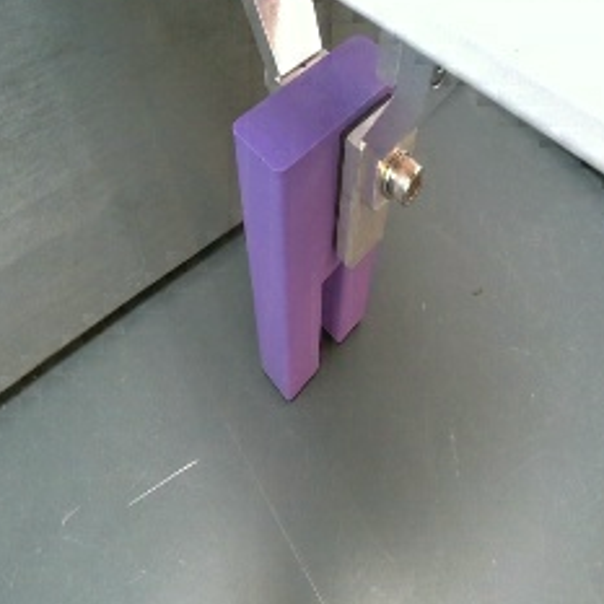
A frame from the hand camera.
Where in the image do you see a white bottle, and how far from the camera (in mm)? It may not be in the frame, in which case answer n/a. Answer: n/a
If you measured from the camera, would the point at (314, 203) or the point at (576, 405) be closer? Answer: point at (314, 203)
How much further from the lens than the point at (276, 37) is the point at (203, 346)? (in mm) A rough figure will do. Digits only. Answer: 67
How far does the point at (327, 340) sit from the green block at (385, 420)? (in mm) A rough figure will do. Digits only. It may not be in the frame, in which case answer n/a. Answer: n/a
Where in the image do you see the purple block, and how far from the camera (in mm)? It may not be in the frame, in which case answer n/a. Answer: (296, 234), 133 millimetres
